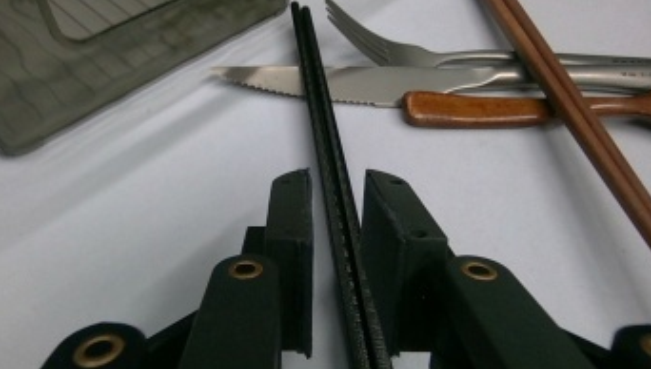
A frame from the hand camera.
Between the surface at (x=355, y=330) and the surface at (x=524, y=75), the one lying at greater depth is the surface at (x=524, y=75).
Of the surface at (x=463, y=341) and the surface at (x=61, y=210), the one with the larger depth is the surface at (x=61, y=210).
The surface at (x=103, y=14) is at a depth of 13.2 centimetres.
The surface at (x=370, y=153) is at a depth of 16.6 centimetres.
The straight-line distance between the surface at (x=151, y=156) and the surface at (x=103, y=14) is 5.1 centimetres.
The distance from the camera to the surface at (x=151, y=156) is 15.1 centimetres.
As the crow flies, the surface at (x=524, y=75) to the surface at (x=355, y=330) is 15.5 centimetres.
